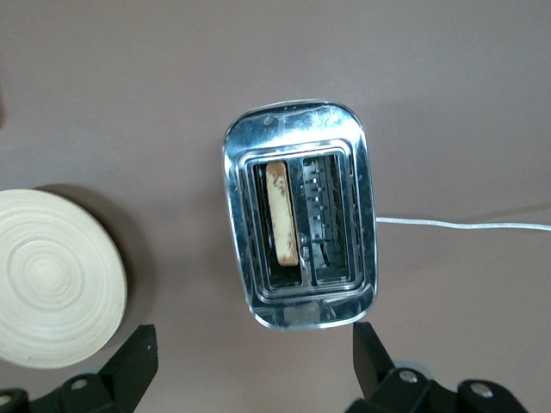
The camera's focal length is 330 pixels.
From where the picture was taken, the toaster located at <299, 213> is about 353 mm away.
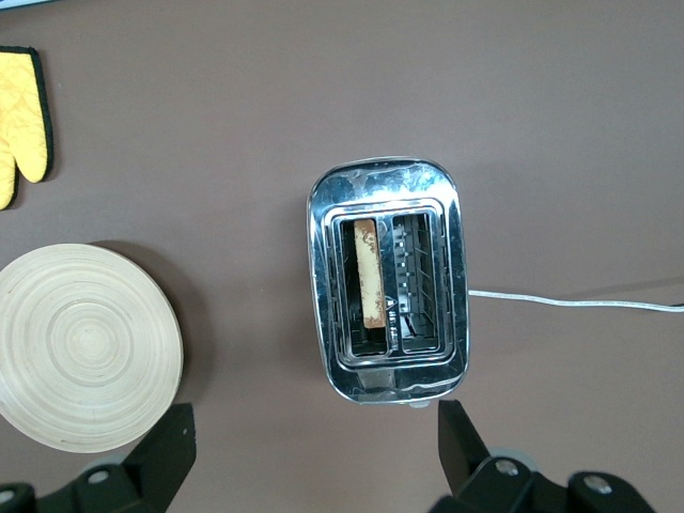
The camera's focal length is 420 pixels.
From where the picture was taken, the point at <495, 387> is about 610 mm away.
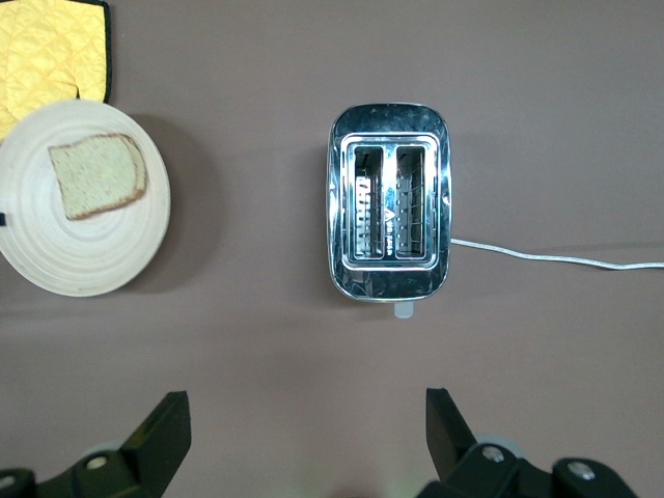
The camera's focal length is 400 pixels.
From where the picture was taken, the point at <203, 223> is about 692 mm away.
